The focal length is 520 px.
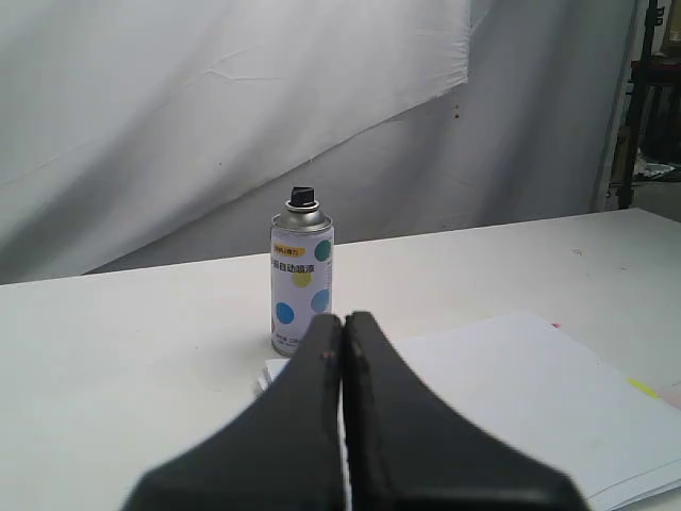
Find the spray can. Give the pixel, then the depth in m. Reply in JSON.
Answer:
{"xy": [300, 282], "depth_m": 0.479}

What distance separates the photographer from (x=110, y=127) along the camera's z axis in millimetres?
823

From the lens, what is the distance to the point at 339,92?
3.211 feet

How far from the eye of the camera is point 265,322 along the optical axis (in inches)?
22.39

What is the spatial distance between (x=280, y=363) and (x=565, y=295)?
0.37 meters

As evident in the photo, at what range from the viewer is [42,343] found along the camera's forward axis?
523 millimetres

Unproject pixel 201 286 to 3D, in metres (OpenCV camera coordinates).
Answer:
(-0.167, 0.067, 0.641)

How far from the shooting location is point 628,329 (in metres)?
0.57

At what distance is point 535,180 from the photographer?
4.193 feet

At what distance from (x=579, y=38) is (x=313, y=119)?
2.167ft

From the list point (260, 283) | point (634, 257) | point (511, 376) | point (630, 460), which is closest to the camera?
point (630, 460)

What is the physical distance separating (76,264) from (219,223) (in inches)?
9.53

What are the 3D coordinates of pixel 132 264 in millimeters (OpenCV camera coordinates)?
(-358, 57, 915)

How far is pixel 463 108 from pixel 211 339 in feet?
2.60

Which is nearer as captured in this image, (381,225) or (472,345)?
(472,345)

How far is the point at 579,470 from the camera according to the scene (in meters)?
0.38

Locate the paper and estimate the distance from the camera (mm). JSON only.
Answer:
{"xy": [532, 400], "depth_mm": 454}

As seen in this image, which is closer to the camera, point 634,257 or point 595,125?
point 634,257

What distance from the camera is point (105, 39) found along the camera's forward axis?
785 mm
